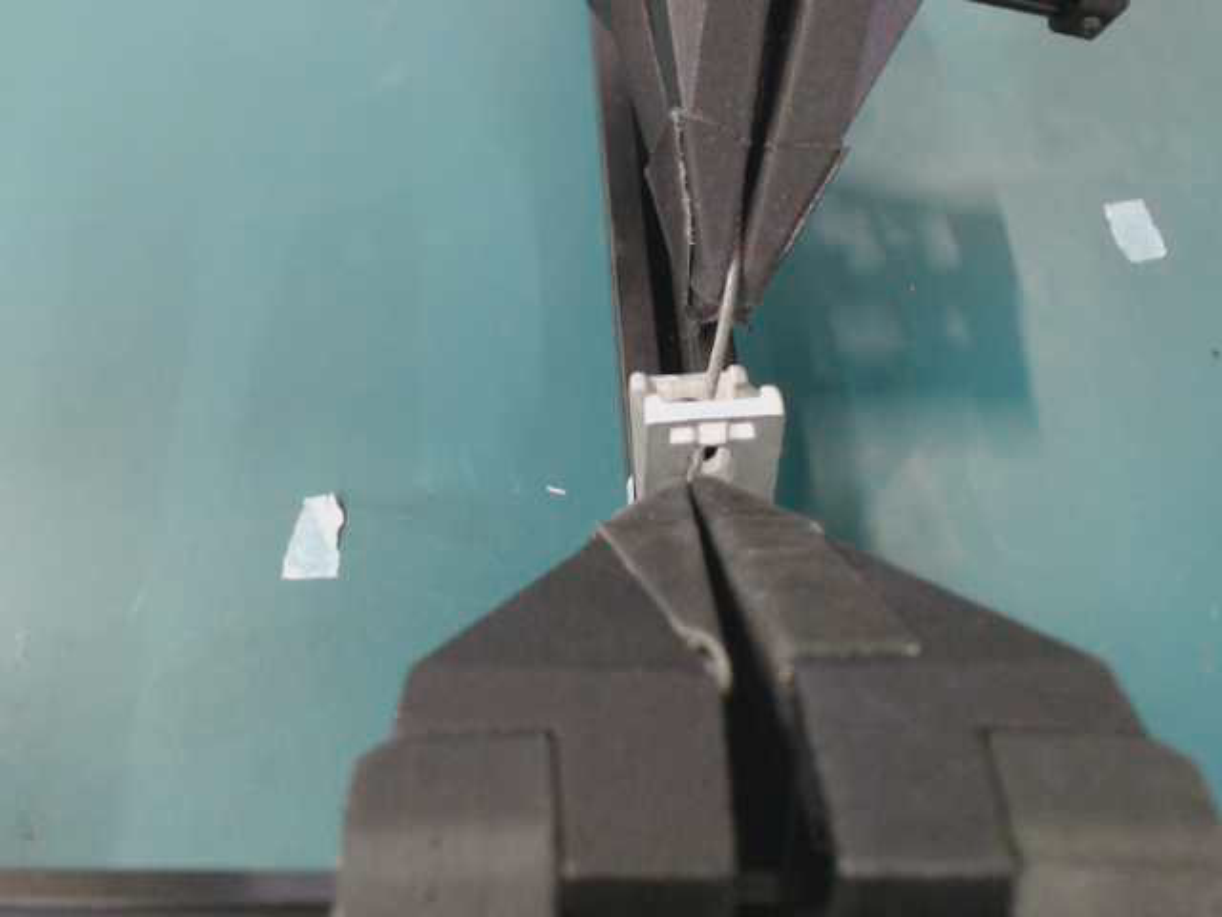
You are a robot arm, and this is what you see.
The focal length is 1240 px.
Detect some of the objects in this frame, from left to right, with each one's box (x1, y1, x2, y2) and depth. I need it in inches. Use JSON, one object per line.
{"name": "white tape piece", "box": [283, 493, 346, 581], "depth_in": 9.2}
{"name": "black metal rail", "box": [592, 17, 712, 390], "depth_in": 8.4}
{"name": "white plastic clip", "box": [630, 365, 785, 501], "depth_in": 6.8}
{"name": "white tape piece", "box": [1104, 199, 1169, 264], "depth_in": 10.8}

